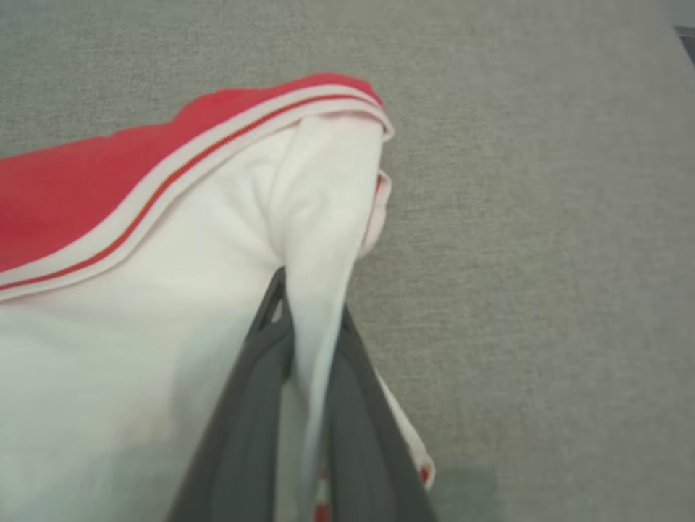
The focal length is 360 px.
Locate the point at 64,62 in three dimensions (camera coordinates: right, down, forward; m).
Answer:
(-0.137, -0.097, 0.153)

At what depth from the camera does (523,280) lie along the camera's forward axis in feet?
0.514

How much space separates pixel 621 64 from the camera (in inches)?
7.94

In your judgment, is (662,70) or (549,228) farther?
(662,70)

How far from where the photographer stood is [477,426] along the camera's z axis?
140mm

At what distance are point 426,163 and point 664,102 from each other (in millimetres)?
145

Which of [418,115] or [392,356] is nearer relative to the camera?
[392,356]

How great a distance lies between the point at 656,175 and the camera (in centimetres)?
18.3

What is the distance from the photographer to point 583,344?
6.09 inches

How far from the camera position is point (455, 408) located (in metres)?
0.140

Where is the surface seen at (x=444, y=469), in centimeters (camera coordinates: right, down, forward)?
(3.5, 7.7, 13.5)

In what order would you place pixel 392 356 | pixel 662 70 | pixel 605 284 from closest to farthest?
1. pixel 392 356
2. pixel 605 284
3. pixel 662 70

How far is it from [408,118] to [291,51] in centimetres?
6.7

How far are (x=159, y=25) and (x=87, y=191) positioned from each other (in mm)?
101

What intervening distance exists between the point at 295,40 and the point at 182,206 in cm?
10.7

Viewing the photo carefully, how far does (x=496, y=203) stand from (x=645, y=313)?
79 mm

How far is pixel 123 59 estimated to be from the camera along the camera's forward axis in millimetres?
157

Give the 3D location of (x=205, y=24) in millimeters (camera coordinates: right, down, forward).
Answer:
(-72, -121, 170)

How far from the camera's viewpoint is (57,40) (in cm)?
15.7

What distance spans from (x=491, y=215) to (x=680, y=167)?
11.1 centimetres

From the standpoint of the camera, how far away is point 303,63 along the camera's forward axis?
0.169 metres

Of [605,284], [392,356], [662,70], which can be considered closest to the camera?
[392,356]

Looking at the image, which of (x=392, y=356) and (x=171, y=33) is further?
(x=171, y=33)
